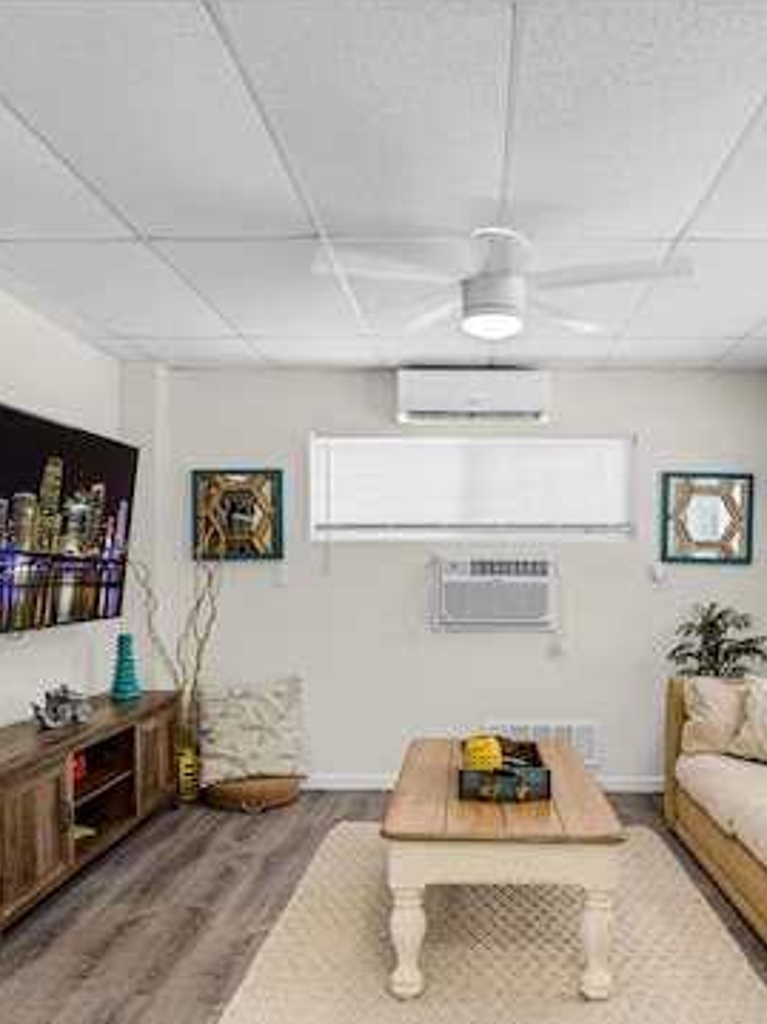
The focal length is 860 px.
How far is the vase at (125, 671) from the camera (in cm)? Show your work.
Opposite edges: (125, 632), (125, 703)
Physical size ≈ 37.4 cm
Apparent size = 703 − 632 = 71 px
Distance from the camera = focal length × physical size ÷ apparent size = 860 × 37.4 ÷ 71 = 453.0 cm
